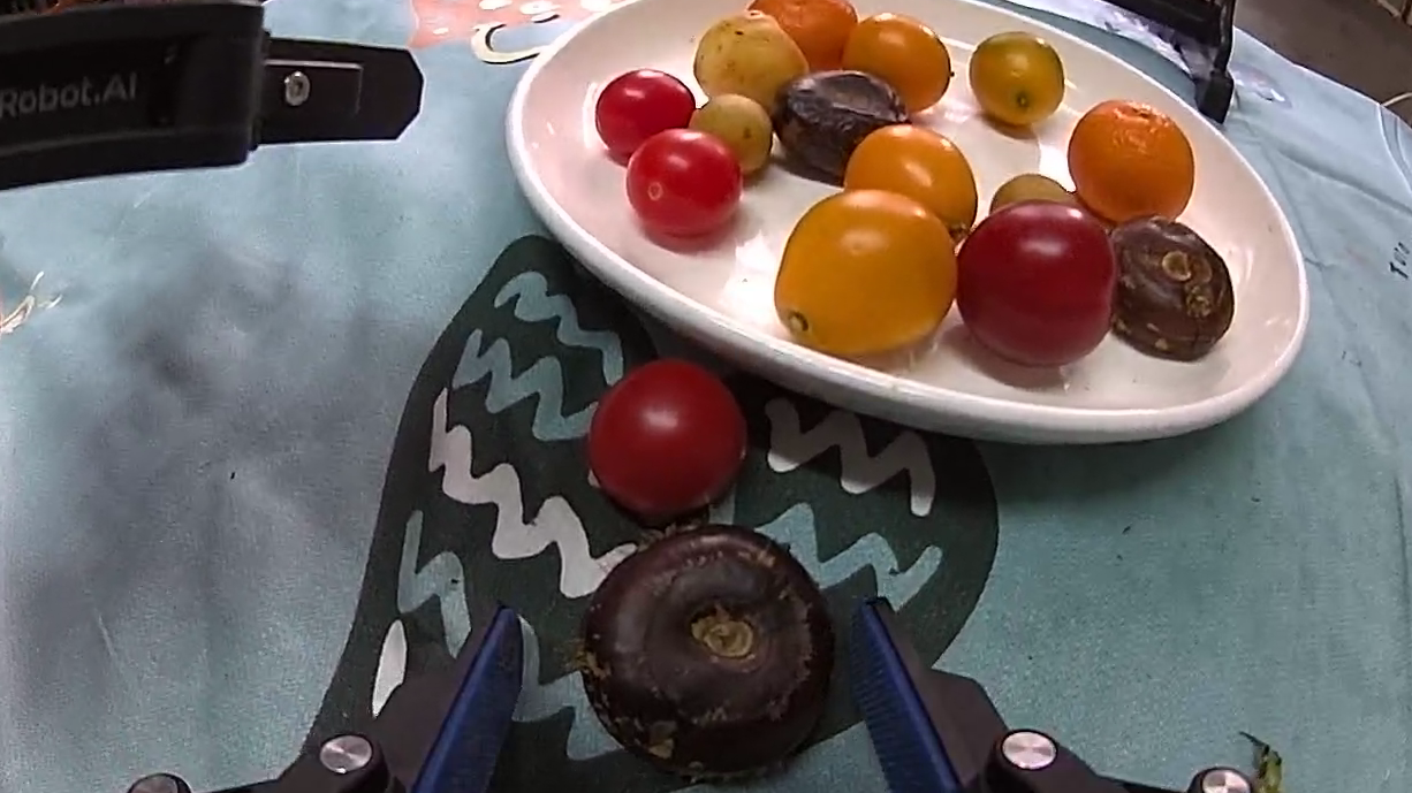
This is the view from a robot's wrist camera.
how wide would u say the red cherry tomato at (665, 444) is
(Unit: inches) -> 1.2
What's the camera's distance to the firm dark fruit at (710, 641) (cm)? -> 10.7
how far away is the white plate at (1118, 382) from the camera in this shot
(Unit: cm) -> 15.5
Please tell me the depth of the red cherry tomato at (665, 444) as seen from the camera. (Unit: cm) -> 13.0
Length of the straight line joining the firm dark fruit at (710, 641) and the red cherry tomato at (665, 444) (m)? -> 0.039
